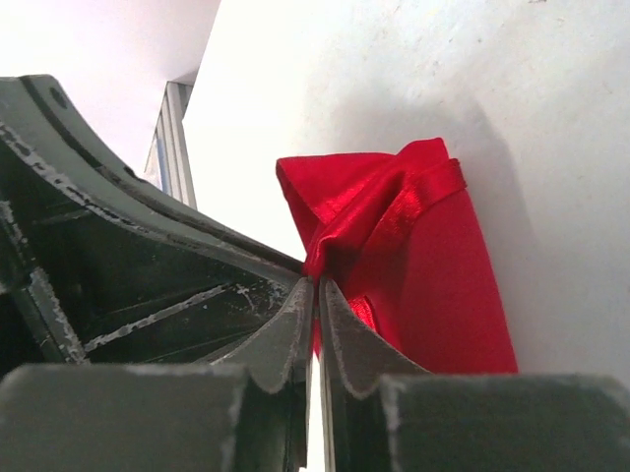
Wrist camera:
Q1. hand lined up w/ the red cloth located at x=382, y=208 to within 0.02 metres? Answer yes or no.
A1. No

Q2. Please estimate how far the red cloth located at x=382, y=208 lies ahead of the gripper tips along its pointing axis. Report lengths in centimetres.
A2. 1.0 centimetres

